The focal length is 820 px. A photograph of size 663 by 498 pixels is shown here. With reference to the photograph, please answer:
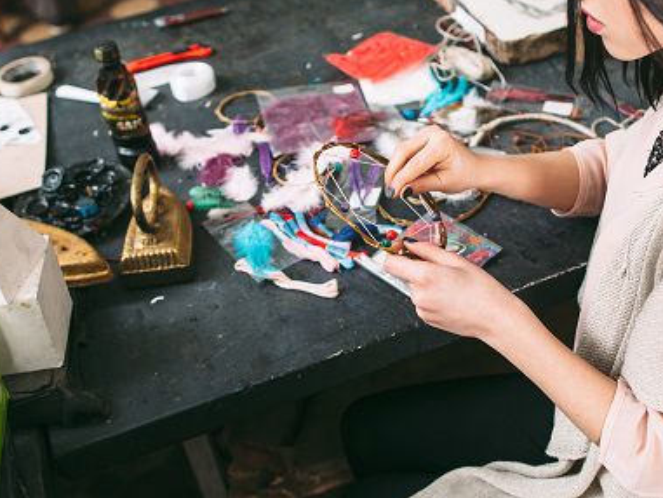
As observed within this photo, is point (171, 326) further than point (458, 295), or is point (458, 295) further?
point (171, 326)

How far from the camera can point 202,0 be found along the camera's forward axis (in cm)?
211

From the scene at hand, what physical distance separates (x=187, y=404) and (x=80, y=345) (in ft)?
0.72

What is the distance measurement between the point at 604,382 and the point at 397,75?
927mm

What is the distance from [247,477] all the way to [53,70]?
1052 millimetres

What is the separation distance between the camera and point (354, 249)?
1.39 m

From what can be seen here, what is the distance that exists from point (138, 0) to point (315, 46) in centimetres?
239

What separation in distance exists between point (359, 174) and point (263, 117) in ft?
0.98

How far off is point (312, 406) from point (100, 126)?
0.91 metres

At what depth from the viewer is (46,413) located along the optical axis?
1199mm

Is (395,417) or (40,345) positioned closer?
(40,345)

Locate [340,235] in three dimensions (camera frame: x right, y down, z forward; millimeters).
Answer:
(15, -22, 1393)

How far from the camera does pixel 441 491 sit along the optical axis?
1.29 metres

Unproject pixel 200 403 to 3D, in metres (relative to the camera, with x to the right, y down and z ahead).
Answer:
(-0.19, 0.22, 1.20)

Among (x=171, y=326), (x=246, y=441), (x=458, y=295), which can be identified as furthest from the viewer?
(x=246, y=441)

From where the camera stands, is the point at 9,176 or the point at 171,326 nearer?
the point at 171,326

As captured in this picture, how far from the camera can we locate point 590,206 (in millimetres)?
1366

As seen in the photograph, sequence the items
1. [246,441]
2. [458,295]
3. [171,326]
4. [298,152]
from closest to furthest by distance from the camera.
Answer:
[458,295] → [171,326] → [298,152] → [246,441]

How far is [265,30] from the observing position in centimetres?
198

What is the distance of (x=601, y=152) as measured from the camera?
1383 millimetres

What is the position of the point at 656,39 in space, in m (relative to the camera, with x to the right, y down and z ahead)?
(0.40, -0.26, 0.98)

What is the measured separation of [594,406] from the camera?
102 cm

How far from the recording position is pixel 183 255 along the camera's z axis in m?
1.37
